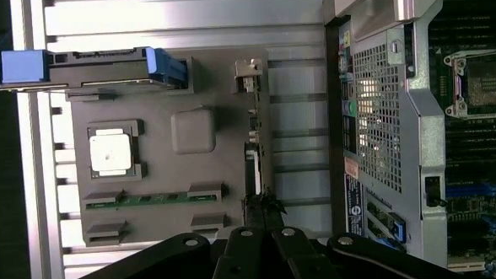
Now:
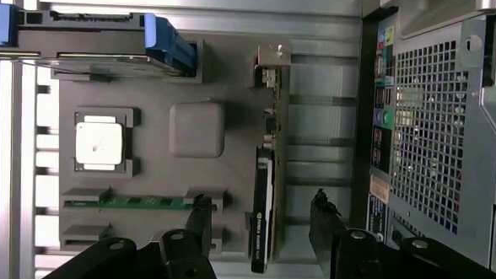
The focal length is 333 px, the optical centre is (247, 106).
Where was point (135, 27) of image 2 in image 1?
[139, 58]
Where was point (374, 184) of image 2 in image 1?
[348, 164]
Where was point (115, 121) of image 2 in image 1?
[123, 132]
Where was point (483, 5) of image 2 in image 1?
[399, 17]
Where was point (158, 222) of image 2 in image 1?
[166, 215]
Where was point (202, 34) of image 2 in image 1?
[190, 50]
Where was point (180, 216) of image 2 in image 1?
[185, 207]
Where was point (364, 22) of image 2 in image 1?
[326, 28]
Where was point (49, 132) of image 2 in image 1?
[64, 147]
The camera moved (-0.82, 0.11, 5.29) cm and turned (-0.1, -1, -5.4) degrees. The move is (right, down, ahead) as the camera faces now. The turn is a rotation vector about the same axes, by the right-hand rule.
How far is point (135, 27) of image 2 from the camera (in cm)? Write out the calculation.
Same point in image 1: (139, 58)
Lens distortion: small
Corrected for the turn = (139, 58) rotated by (0.1, 1, 5.4) degrees = (150, 48)
Shift in y = 48 − 27 = 21 px
Pixels from centre = 48 − 106 = -58 px
Depth = (focal length × move down − pixels from centre × move ahead) / shift = (333 × 0.11 − (-58) × 5.29) / 21 = (36.63 − (-306.82)) / 21 = 343.45 / 21 = 16.4 cm
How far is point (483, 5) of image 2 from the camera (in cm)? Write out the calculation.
Same point in image 1: (399, 17)
Lens distortion: small
Corrected for the turn = (399, 17) rotated by (0.1, 1, 5.4) degrees = (414, 31)
Shift in x = 414 − 483 = -69 px
Pixels from centre = 414 − 247 = 167 px
Depth = (focal length × move right − pixels from centre × move ahead) / shift = (333 × (-0.82) − 167 × 5.29) / (-69) = (-273.06 − 883.43) / (-69) = -1156.49 / (-69) = 16.8 cm
